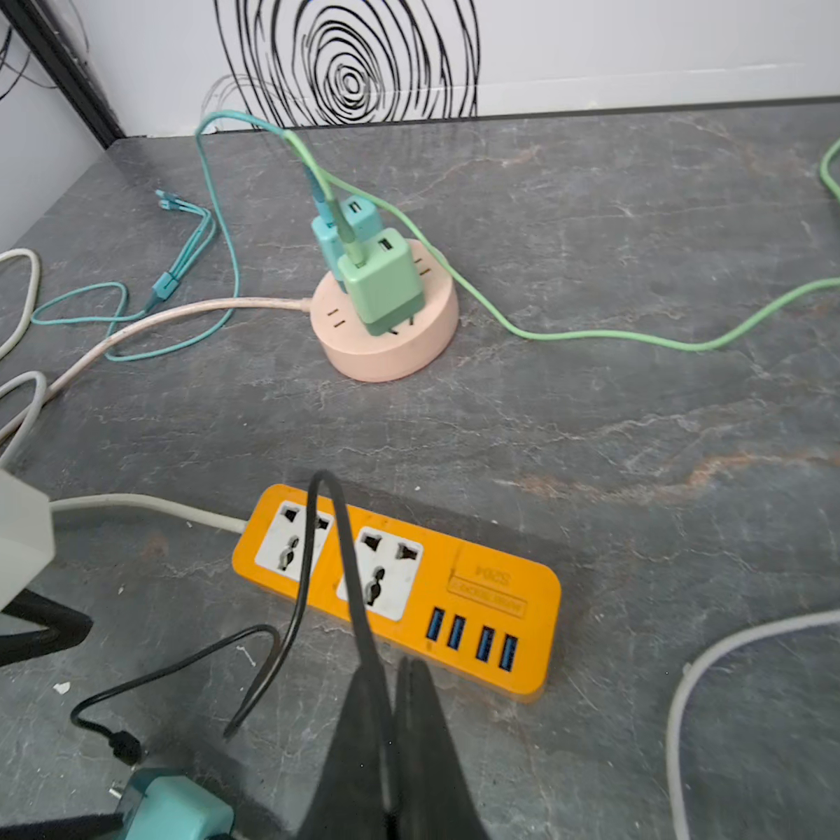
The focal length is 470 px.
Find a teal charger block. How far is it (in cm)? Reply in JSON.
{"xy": [176, 809], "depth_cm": 18.8}
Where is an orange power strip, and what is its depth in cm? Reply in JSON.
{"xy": [465, 602], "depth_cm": 20.3}
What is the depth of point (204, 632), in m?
0.262
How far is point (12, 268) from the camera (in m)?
0.561
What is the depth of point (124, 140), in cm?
67.4
